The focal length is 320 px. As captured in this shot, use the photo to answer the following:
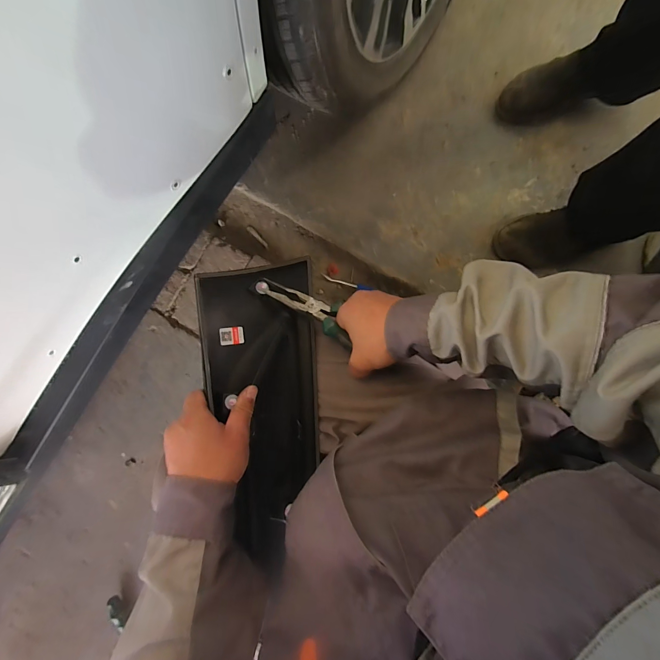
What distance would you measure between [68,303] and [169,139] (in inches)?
8.98

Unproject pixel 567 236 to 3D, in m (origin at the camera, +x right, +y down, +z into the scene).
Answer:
(0.455, -0.180, 0.617)

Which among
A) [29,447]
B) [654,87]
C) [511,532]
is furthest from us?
[654,87]

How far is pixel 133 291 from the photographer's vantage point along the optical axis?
45.9 centimetres

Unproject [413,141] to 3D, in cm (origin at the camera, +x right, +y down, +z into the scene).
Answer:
(19.7, -44.5, 75.8)

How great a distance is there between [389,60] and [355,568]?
2.719ft

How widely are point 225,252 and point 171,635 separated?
0.703 meters

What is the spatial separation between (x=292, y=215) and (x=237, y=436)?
584mm

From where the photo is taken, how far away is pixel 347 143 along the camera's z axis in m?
0.759

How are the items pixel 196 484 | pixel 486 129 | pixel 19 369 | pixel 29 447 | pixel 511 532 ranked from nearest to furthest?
pixel 511 532 < pixel 196 484 < pixel 19 369 < pixel 29 447 < pixel 486 129

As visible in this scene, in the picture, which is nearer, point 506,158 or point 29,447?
point 29,447

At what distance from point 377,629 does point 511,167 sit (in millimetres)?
843

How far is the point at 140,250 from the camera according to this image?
444 millimetres

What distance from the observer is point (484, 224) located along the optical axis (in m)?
0.714

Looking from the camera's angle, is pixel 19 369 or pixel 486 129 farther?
pixel 486 129

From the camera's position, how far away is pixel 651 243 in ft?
2.184

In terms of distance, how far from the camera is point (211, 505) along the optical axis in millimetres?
298

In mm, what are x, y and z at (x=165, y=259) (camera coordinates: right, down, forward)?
(-247, -105, 483)

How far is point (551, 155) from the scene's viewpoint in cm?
70.6

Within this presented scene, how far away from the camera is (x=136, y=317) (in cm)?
49.4

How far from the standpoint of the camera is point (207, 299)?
14.66 inches

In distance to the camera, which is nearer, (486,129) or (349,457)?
(349,457)

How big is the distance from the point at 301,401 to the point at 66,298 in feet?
1.004
